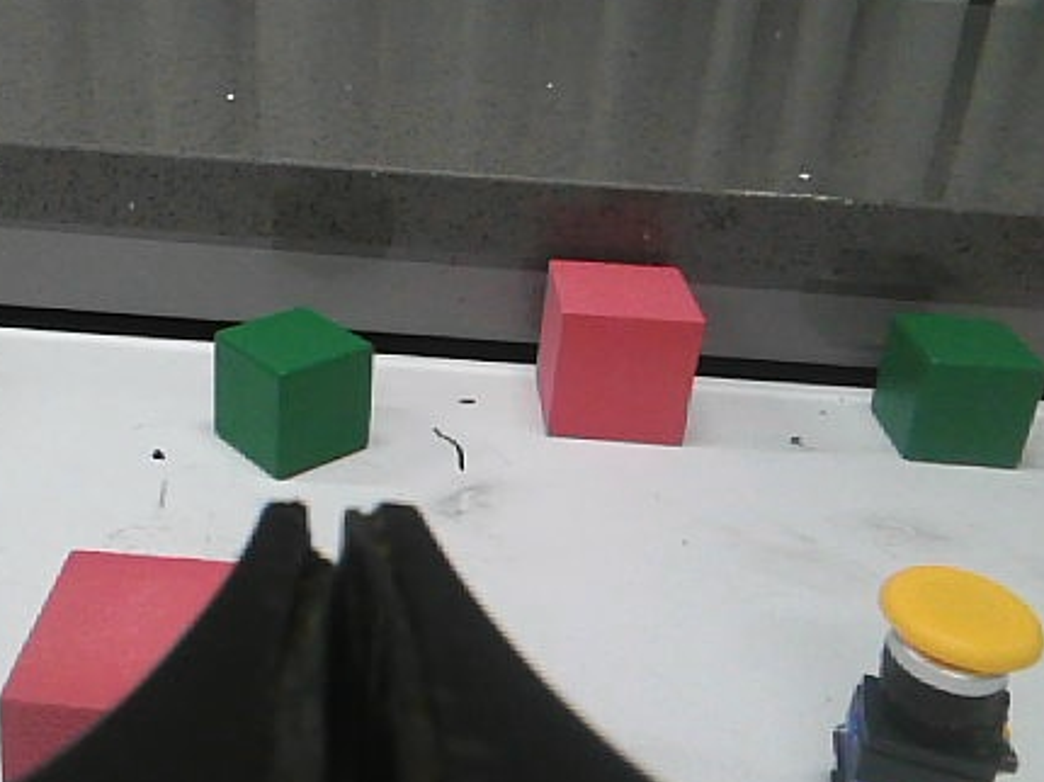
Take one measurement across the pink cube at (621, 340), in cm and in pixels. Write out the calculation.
Real span ≈ 7.9 cm
Edge pixels: (612, 437), (628, 266)
Apparent span = sqrt((628 - 612)^2 + (437 - 266)^2) = 172 px
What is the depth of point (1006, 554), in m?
0.454
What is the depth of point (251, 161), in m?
0.553
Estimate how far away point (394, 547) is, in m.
0.108
